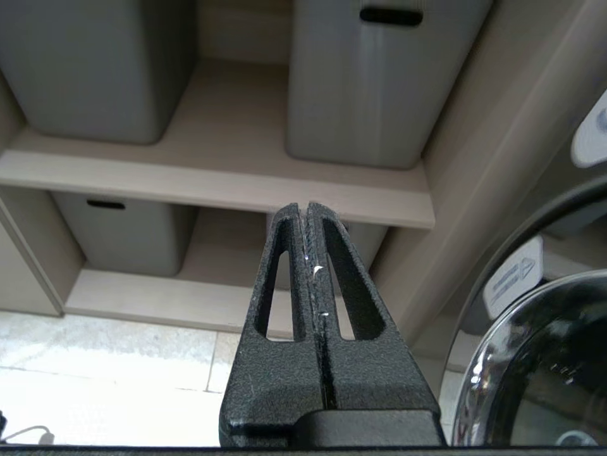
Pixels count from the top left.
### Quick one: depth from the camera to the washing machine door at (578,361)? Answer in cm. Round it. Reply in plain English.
About 41 centimetres from the camera.

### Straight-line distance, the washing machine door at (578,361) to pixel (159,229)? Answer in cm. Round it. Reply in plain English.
Best guess: 72 centimetres.

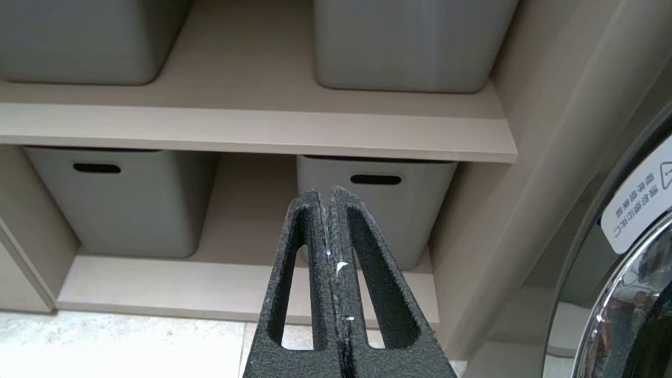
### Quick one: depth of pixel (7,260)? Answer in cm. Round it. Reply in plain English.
About 71 centimetres from the camera.

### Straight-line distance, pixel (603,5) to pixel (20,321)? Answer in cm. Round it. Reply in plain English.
Best guess: 100 centimetres.

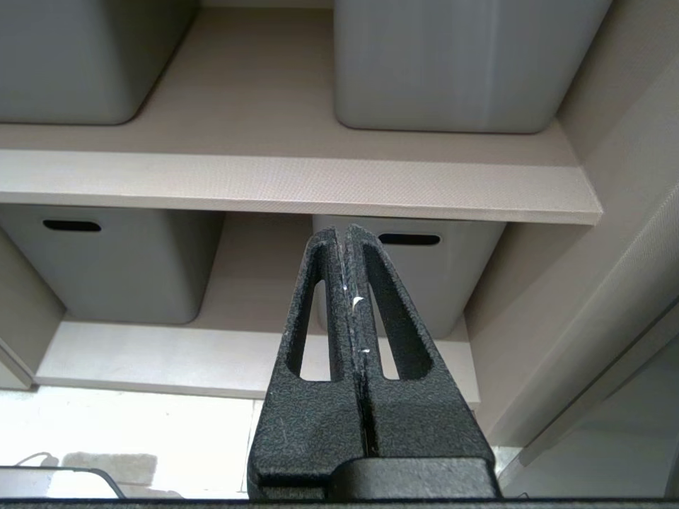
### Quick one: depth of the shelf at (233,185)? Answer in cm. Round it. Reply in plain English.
About 43 centimetres from the camera.

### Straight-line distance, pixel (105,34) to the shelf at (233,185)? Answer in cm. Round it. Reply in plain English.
Best guess: 18 centimetres.

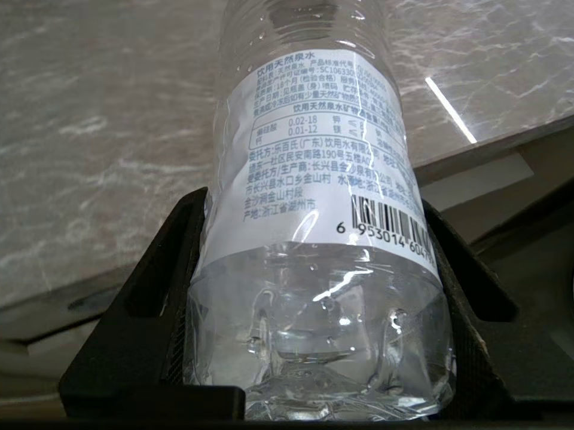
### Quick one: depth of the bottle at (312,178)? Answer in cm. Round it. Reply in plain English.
About 9 centimetres from the camera.

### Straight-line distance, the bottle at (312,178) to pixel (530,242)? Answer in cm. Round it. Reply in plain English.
Best guess: 112 centimetres.

